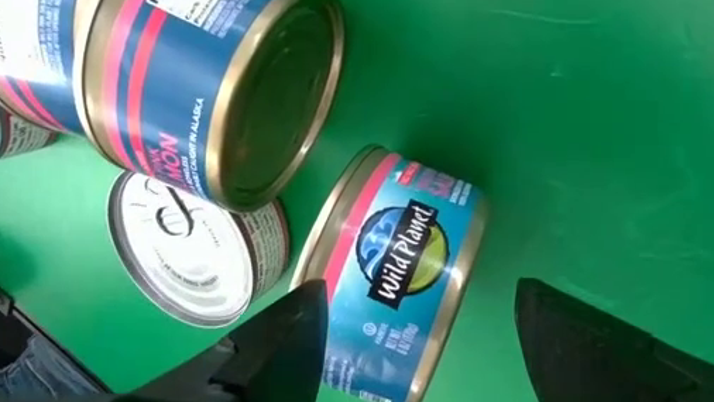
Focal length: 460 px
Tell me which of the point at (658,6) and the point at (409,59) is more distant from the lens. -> The point at (409,59).
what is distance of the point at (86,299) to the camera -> 13.2 in.
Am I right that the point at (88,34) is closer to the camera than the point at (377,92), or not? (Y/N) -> Y.
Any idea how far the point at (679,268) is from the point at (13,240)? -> 16.3 in.
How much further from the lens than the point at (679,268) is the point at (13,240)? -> 7.6 in.
